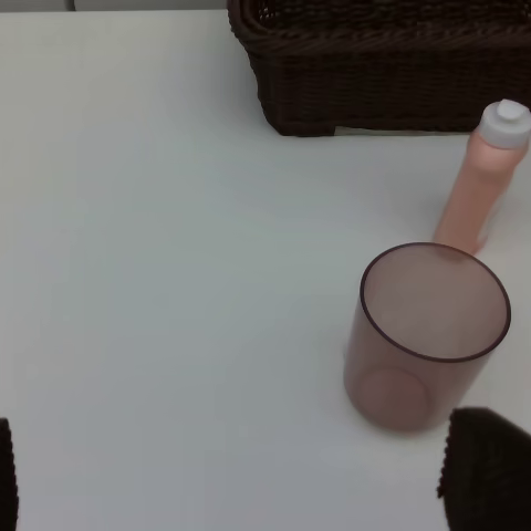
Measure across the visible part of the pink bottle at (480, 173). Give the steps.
Physical size ≈ 3.1 cm
Edge pixels: (461, 165), (508, 187)
Size in pixels = √((508 − 461)² + (187 − 165)²) = 52 px
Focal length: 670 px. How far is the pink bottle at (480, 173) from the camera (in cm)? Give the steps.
Depth = focal length × physical size ÷ size in pixels = 670 × 3.1 ÷ 52 = 39.9 cm
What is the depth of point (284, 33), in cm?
46.9
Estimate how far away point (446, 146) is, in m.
0.54
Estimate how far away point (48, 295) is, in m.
0.45
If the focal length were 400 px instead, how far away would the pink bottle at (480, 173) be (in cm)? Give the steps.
Depth = focal length × physical size ÷ size in pixels = 400 × 3.1 ÷ 52 = 23.8 cm
